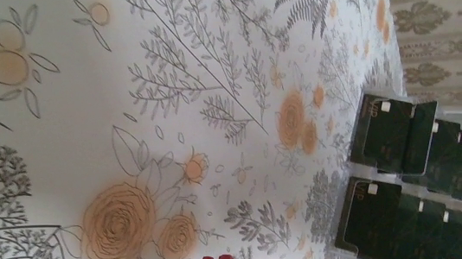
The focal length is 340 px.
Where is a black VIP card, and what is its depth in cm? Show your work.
Position in the image: (399, 249)
Edges: (393, 230), (414, 235)
Span in pixels = sqrt((414 - 393)^2 + (235 - 230)^2) = 22 px
Real span: about 2.4 cm
Distance from the camera = focal length * real span / span in pixels = 340 * 2.4 / 22 = 37.1 cm
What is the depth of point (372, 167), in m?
0.38
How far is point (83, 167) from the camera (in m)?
0.13
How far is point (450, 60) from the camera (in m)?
0.54
